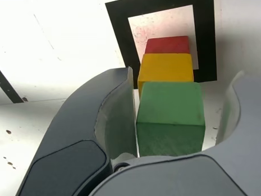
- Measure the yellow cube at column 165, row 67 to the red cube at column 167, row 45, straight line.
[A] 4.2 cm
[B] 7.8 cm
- [A] 4.2 cm
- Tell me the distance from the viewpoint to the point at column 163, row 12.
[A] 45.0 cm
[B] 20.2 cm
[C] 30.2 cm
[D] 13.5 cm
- [B] 20.2 cm
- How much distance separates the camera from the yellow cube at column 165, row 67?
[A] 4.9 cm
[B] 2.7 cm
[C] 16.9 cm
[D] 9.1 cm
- [C] 16.9 cm
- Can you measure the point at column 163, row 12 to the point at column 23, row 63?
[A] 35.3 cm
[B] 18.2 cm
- [B] 18.2 cm
